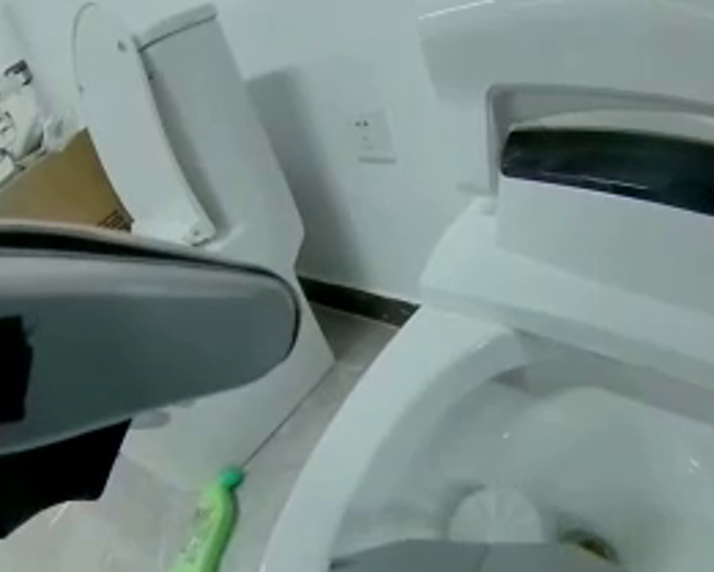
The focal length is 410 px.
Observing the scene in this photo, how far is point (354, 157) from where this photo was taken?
0.770 m

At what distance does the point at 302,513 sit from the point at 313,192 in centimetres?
75.3

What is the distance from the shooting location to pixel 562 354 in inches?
12.46

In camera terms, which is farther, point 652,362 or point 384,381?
point 384,381

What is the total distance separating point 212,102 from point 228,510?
0.702 m

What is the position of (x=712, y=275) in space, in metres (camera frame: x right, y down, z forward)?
(0.214, -0.022, 0.201)

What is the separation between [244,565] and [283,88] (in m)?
0.852

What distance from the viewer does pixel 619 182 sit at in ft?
0.787

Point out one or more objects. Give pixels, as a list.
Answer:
- white round-headed toilet brush (501, 521)

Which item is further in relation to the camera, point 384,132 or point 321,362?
point 321,362

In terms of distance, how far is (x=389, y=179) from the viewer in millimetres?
745

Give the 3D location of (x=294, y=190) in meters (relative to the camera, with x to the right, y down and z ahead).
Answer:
(-0.137, -0.207, 0.952)

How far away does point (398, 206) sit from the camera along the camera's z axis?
77.2 centimetres

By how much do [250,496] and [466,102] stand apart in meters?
0.779

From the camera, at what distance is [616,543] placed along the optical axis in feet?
1.001

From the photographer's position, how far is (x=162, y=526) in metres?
0.798

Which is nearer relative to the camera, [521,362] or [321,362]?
[521,362]

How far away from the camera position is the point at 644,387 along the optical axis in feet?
0.982
